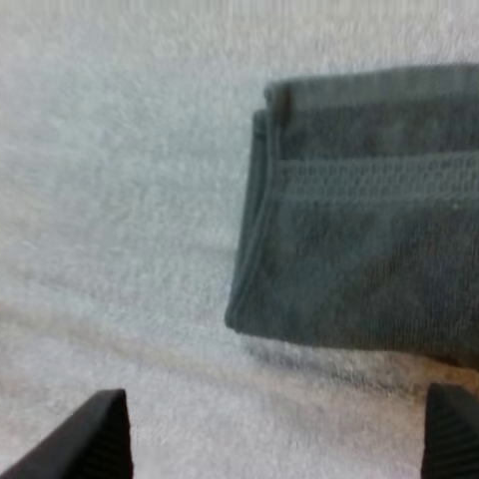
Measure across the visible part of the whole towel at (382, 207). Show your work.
Actual span ≈ 14.0 cm
Edges: (363, 348), (403, 67)
Span in pixels = √((403 - 363)² + (348 - 67)²) = 284 px
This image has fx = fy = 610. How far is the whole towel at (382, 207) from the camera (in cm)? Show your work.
Distance = focal length · actual span / span in pixels = 610 · 14.0 / 284 = 30.1 cm
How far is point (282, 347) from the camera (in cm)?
30.8
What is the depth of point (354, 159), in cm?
30.0
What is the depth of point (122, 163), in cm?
35.2
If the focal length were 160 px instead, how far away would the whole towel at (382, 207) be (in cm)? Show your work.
Distance = focal length · actual span / span in pixels = 160 · 14.0 / 284 = 7.9 cm
